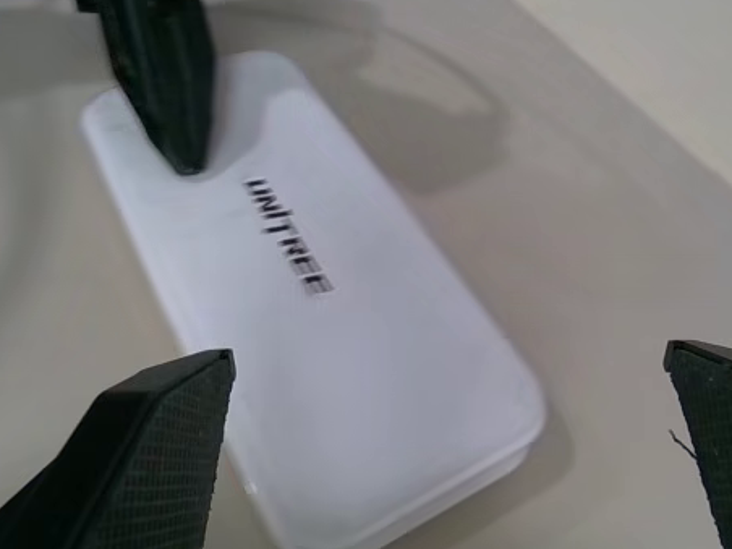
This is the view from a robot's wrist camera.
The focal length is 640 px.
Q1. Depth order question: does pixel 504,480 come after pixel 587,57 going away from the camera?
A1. nope

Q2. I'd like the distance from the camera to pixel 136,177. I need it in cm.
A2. 23.3

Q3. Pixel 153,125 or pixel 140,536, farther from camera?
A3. pixel 153,125

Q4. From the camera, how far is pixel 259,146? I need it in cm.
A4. 24.2

